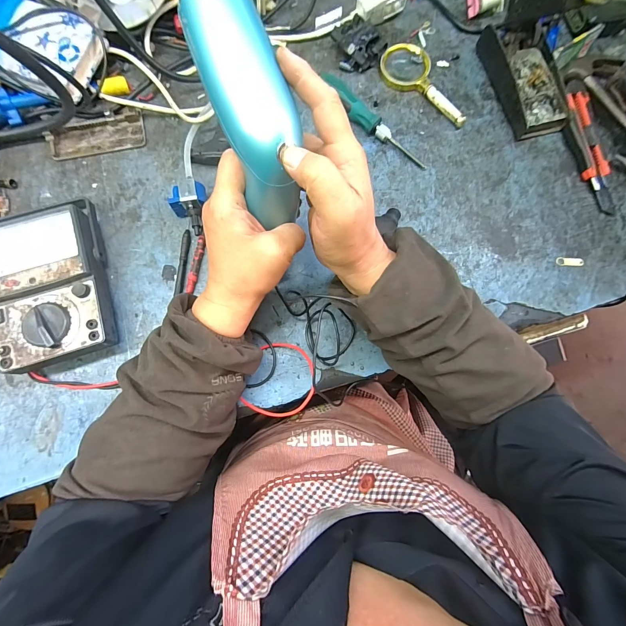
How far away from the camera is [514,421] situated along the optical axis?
0.297m

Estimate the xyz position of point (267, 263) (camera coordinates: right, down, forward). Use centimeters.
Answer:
(-3.8, -4.1, 26.5)

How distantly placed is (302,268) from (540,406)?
0.284m

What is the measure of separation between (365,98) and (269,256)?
33.4 centimetres

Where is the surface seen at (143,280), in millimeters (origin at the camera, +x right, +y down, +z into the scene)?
(-209, -40, 383)

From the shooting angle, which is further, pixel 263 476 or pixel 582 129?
pixel 582 129

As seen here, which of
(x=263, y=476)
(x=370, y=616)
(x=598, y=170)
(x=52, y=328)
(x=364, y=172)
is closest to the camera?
(x=370, y=616)

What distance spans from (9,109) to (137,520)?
1.653ft

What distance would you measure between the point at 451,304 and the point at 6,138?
1.877 feet

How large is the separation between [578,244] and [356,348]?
323 mm

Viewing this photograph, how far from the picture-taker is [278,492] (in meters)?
0.267

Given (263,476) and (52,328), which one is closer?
(263,476)

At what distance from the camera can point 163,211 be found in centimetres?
40.3

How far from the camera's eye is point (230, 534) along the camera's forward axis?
223 millimetres

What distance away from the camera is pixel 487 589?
186 mm

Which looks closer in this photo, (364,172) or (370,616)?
(370,616)

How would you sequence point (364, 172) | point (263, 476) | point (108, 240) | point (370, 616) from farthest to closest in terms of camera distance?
point (108, 240) > point (263, 476) > point (364, 172) > point (370, 616)

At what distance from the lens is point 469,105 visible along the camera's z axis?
455 mm

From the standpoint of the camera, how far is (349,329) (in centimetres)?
37.8

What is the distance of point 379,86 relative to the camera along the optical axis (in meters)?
0.455

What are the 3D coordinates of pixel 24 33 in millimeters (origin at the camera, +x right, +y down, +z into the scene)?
(-345, -333, 372)

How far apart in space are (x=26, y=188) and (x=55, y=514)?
39.4 centimetres

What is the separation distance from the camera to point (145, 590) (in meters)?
0.187
